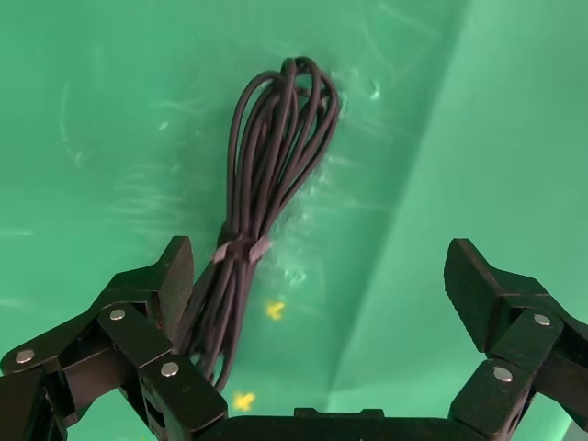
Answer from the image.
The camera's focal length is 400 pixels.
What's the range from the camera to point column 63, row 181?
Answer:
roughly 217 millimeters
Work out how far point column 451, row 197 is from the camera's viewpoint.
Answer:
roughly 220 millimeters
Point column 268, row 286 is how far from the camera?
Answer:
roughly 229 millimeters
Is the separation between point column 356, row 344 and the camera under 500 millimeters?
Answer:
yes
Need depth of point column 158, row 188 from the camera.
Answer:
roughly 218 millimeters
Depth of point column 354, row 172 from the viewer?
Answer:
roughly 217 millimeters
